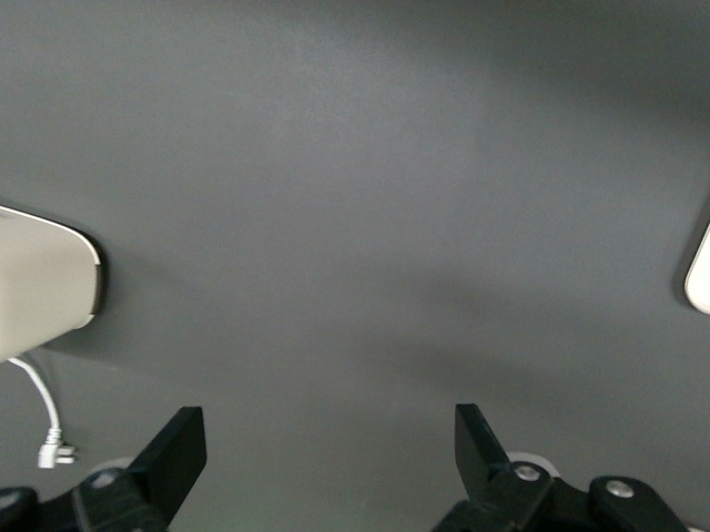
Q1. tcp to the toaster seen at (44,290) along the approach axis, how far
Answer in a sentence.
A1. Ignoring sideways offset, the toaster seen at (44,290) is ahead of the fingertips along the approach axis by 29.3 centimeters.

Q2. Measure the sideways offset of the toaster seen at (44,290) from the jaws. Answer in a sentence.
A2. In the left-right direction, the toaster seen at (44,290) is displaced from the claw by 32.5 centimeters to the left.

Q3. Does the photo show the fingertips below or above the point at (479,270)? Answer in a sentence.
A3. In the photo, the fingertips are below the point at (479,270).

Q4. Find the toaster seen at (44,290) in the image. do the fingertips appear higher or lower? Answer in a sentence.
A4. The fingertips are lower in the image.

